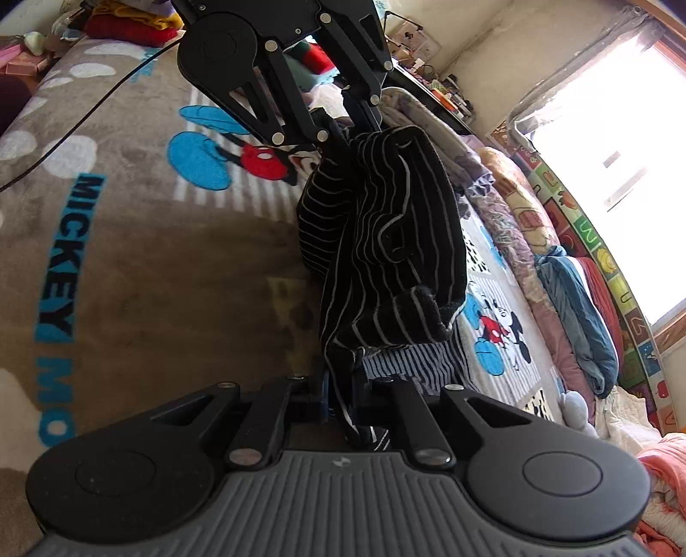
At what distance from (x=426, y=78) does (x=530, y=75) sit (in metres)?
0.69

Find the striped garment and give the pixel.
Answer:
[386, 239]

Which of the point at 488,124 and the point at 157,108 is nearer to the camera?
the point at 157,108

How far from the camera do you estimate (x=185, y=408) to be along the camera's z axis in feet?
0.23

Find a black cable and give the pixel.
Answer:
[88,114]

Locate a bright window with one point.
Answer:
[621,171]

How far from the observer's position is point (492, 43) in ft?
5.08

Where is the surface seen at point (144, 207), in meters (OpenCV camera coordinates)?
(-0.182, -0.076, 0.253)

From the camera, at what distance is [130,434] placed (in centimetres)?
5.3

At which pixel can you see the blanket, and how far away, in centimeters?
[150, 279], 22.5 centimeters

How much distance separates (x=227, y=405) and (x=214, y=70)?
15.9 centimetres

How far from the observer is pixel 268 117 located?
0.15m

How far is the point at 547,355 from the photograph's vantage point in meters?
0.84

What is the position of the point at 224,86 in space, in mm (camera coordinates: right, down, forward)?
(-60, -106, 136)

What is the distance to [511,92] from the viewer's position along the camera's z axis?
1.49 metres

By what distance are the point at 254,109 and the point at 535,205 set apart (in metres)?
1.40

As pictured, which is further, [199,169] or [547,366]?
[547,366]

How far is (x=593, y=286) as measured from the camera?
3.400 ft

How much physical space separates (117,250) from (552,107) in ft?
6.22

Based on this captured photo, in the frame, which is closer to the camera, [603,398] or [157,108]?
[157,108]

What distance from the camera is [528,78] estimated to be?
4.548 ft
